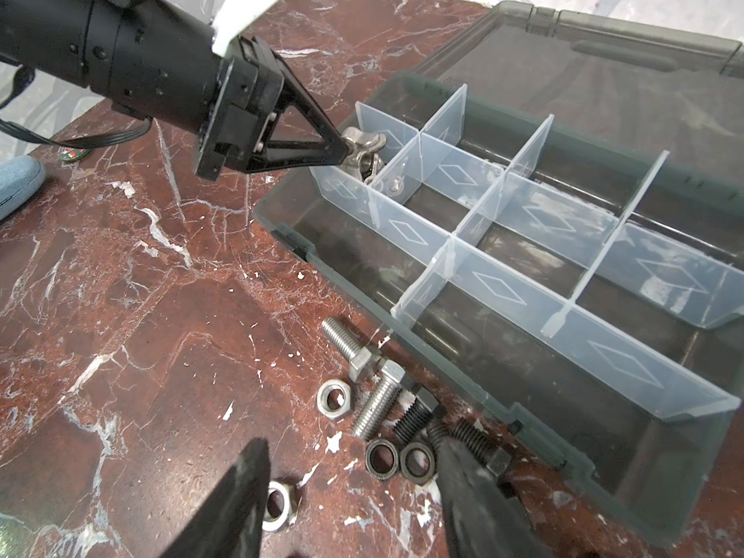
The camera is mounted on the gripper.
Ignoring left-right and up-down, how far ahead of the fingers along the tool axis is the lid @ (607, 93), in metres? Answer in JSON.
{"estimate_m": 0.29}
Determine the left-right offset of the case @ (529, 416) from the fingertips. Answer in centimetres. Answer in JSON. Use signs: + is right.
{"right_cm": 9}
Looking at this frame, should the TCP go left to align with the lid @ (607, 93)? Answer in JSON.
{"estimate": false}
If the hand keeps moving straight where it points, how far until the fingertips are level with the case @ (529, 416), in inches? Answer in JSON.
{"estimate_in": 2}
